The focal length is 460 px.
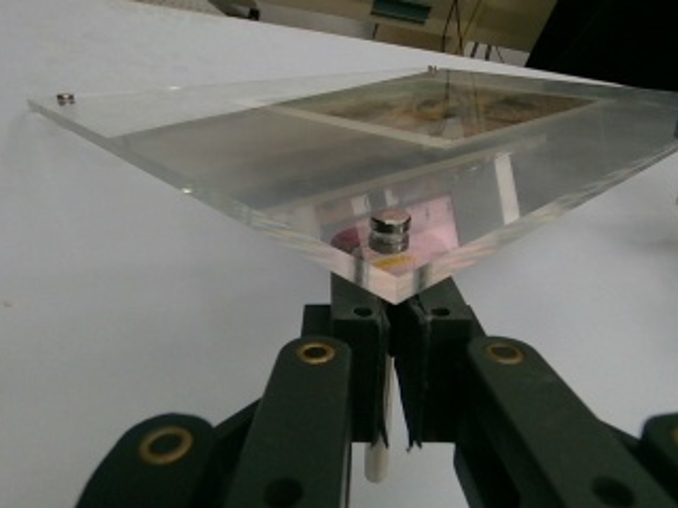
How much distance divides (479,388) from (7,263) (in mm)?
172

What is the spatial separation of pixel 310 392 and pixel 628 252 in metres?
0.301

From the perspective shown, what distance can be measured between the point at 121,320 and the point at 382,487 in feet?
0.343

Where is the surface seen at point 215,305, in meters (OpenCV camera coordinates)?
(-0.048, 0.020, 0.177)

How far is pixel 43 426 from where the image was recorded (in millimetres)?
129

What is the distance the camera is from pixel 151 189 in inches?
8.41

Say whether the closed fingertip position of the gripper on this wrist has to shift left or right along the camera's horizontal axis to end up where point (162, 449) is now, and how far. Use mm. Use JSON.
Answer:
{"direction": "left", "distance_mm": 31}

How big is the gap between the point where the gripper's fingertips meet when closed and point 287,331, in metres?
0.075

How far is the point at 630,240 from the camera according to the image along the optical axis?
1.010 ft

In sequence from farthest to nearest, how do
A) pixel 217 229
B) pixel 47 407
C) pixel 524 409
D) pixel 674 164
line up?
pixel 674 164
pixel 217 229
pixel 47 407
pixel 524 409

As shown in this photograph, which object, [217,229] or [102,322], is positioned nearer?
[102,322]

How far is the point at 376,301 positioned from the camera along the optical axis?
0.274 feet

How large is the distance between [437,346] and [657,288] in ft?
0.863

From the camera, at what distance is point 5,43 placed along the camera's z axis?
0.268 meters

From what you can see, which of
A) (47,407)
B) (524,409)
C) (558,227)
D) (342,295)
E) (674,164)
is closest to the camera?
(524,409)

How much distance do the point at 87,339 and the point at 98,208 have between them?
0.223ft

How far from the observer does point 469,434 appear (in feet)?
0.244

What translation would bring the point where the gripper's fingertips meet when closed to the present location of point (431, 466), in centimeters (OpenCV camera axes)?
(2.2, 6.5, 4.2)

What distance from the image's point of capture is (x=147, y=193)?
211 mm

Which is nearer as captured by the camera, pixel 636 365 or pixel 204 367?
pixel 204 367

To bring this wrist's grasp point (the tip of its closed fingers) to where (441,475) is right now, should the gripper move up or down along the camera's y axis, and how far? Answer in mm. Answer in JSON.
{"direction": "down", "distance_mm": 68}

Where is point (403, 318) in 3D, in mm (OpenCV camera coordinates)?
(12, 12, 85)

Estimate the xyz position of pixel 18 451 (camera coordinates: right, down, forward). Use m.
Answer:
(-0.087, 0.054, 0.123)

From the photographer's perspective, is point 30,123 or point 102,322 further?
point 30,123

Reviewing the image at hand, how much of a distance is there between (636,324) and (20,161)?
0.313m

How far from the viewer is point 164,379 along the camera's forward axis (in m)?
0.149

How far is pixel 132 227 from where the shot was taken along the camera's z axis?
0.193 m
